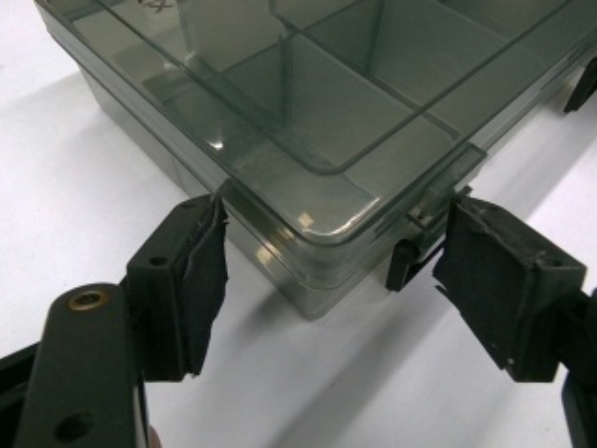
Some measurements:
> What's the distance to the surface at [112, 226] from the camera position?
13.6 cm
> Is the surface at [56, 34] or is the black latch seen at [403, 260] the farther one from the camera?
the surface at [56, 34]
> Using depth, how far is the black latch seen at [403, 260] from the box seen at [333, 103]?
4.5 cm
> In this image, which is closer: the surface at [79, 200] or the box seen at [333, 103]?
the box seen at [333, 103]
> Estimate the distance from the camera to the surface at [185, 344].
7.3 cm
